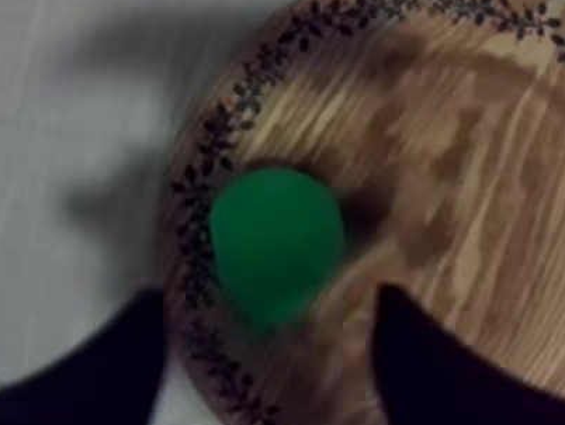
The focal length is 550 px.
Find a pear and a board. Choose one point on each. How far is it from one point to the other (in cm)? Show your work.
Pear: pixel (276, 244), depth: about 23.3 cm
Board: pixel (505, 185), depth: about 27.7 cm
Offset across the image: about 12.3 cm
Depth offset = 27.7 - 23.3 = 4.4 cm
Straight-line distance = sqrt(offset across the image^2 + depth offset^2) = sqrt(12.3^2 + 4.4^2) = 13.1 cm
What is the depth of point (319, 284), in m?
0.241
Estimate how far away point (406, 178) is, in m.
0.280
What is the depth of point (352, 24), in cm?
27.3
